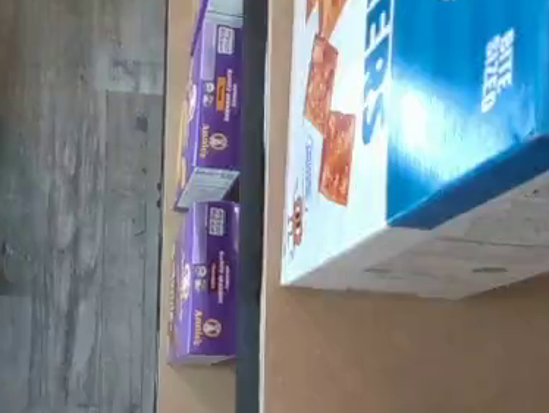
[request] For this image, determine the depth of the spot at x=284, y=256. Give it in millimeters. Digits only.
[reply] 341
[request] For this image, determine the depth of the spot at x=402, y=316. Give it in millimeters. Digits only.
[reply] 347
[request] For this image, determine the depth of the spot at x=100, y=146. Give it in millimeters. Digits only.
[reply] 1070
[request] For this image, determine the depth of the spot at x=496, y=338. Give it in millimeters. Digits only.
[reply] 353
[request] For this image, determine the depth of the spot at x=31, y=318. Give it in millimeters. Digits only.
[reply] 1014
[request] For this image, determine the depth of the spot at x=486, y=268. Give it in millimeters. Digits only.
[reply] 270
